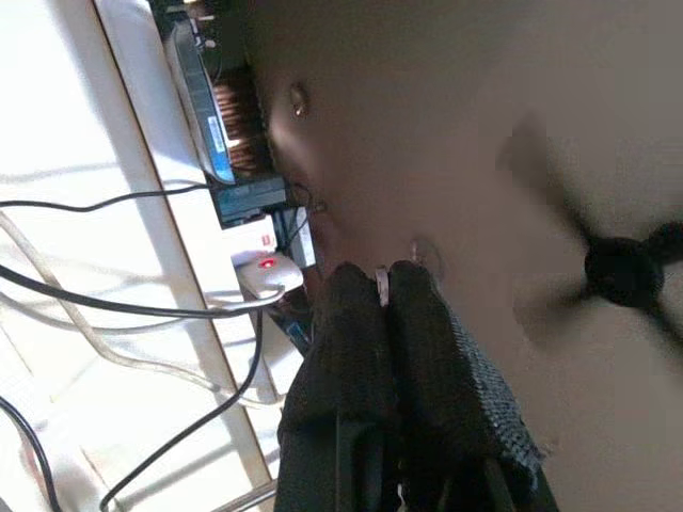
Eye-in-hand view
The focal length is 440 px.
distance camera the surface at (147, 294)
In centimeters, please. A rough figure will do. ~43 cm
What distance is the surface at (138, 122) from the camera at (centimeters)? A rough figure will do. ~37 cm
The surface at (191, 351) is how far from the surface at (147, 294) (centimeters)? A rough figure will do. ~8 cm
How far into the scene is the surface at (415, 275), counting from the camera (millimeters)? ~86 mm
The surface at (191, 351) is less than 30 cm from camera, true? no
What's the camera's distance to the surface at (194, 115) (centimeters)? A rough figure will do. ~33 cm
